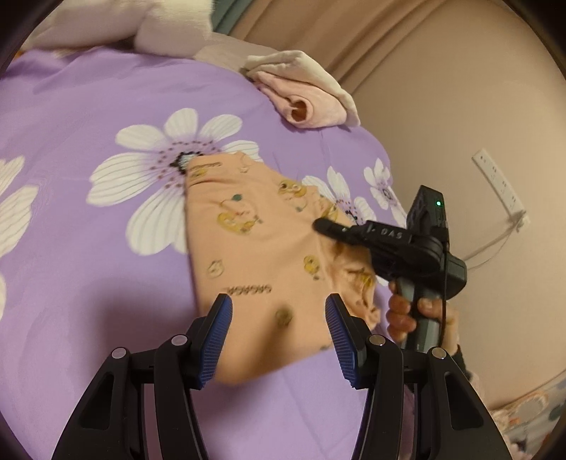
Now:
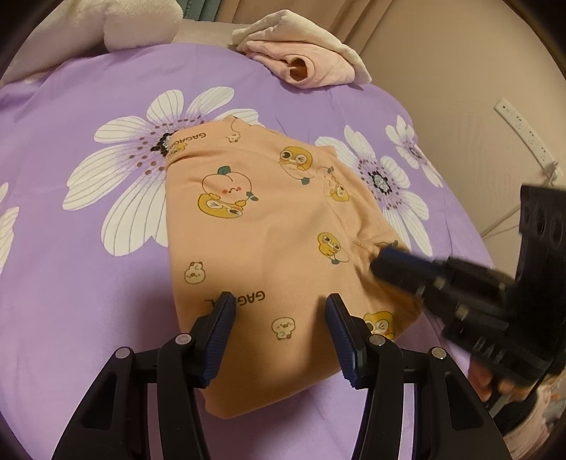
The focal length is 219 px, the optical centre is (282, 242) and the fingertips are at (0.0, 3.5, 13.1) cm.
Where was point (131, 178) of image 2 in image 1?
[153, 188]
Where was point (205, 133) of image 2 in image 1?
[221, 162]
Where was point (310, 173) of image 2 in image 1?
[302, 203]
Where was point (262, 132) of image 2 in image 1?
[264, 168]
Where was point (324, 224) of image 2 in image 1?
[311, 248]
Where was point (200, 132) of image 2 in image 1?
[216, 160]
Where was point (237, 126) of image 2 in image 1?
[246, 160]
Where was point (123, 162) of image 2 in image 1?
[145, 172]
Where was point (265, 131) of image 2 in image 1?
[266, 168]
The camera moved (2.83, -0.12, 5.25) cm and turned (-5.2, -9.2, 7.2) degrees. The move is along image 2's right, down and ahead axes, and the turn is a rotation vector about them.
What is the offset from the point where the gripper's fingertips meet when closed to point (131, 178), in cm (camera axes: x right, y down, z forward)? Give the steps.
In image 1: (153, 188)
Lens distortion: too large to triangulate
Depth by eye ≈ 16.1 cm
Right of the camera ≈ -14.0 cm
Down from the camera ≈ -6.0 cm
From the fingertips = (right, down, depth) − fingertips = (-14.0, -6.0, 16.1) − (0.0, 3.5, 13.1) = (-14.0, -9.5, 3.0) cm
Between the fingers? no
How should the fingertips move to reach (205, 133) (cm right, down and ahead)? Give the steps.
In image 1: (221, 162)
Lens distortion: too large to triangulate
Depth by eye ≈ 17.6 cm
Right of the camera ≈ -7.1 cm
Down from the camera ≈ -10.2 cm
From the fingertips = (right, down, depth) − fingertips = (-7.1, -10.2, 17.6) − (0.0, 3.5, 13.1) = (-7.1, -13.7, 4.5) cm
Between the fingers? no
